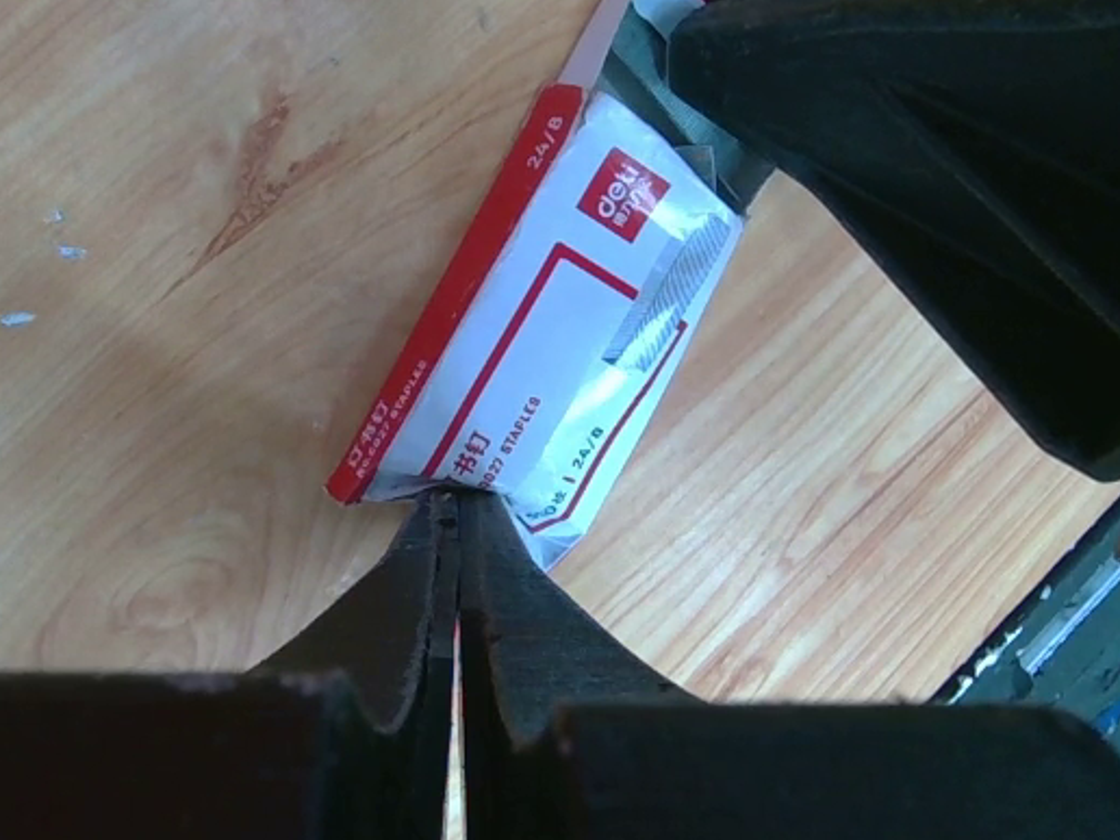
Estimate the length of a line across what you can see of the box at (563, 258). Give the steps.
Actual span ≈ 4.0 cm
Edge pixels: (477, 211), (696, 331)
Span in pixels = √((696 - 477)² + (331 - 211)²) = 250 px
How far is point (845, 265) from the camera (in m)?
0.17
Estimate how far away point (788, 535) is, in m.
0.19
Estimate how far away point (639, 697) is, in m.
0.07
